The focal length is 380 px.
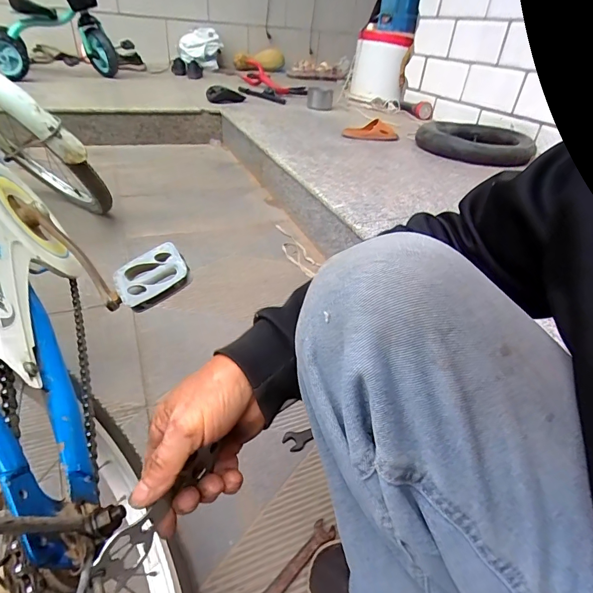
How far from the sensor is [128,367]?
0.687m

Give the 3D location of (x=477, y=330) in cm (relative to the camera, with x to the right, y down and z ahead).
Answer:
(9.2, 1.7, 19.6)

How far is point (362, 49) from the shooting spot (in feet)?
7.231

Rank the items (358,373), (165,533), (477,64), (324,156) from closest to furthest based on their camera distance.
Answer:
(358,373) < (165,533) < (324,156) < (477,64)

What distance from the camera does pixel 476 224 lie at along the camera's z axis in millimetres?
330

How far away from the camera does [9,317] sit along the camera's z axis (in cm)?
32.1

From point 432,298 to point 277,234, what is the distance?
985 mm

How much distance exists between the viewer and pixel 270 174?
1320 mm

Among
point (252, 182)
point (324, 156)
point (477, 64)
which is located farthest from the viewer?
point (477, 64)

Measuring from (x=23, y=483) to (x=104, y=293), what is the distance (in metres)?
0.322

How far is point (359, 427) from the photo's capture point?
0.648ft

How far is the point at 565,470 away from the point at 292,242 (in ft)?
3.122

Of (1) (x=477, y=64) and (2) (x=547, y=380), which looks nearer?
(2) (x=547, y=380)

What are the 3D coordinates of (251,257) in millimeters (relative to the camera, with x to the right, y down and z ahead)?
(-121, -103, 1023)

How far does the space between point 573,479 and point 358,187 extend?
95.7 cm

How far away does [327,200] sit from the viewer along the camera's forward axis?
974mm

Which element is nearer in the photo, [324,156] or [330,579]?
[330,579]

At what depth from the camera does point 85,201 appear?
1132 mm

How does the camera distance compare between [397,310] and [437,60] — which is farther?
[437,60]

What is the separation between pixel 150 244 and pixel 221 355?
845 millimetres

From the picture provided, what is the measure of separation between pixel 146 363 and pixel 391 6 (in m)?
2.161

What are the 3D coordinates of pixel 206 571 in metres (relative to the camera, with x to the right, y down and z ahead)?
(-0.107, 0.327, 0.457)

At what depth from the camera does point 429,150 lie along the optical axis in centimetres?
142.8
